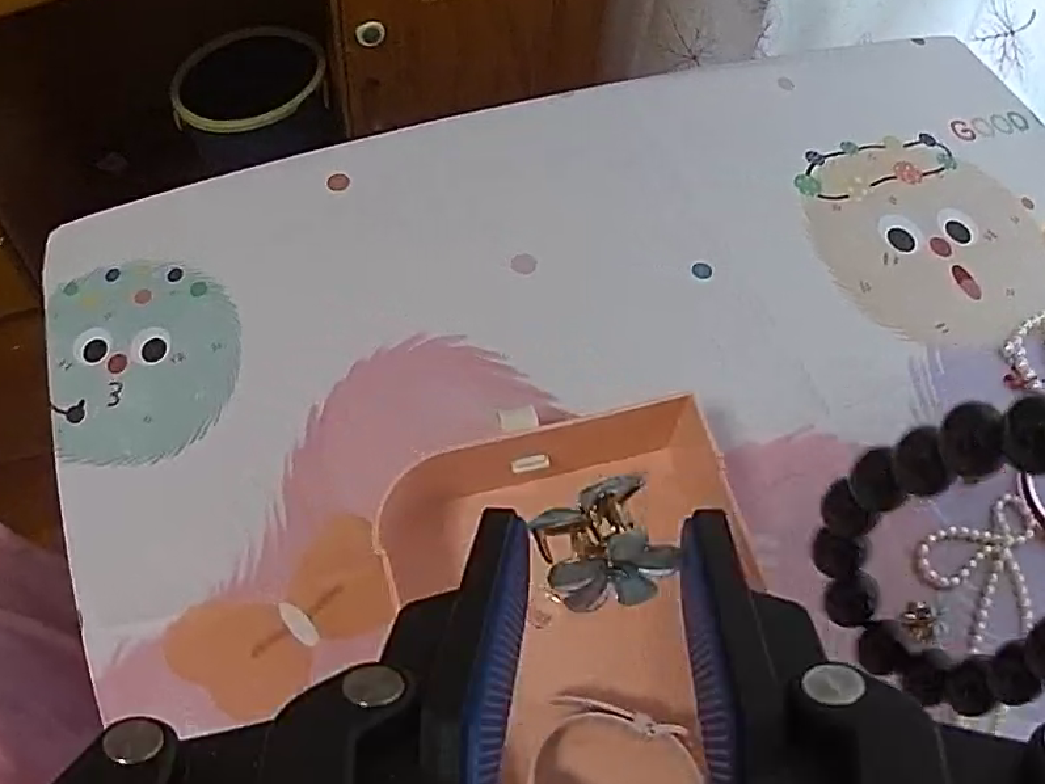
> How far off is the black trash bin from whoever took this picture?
41.7 inches.
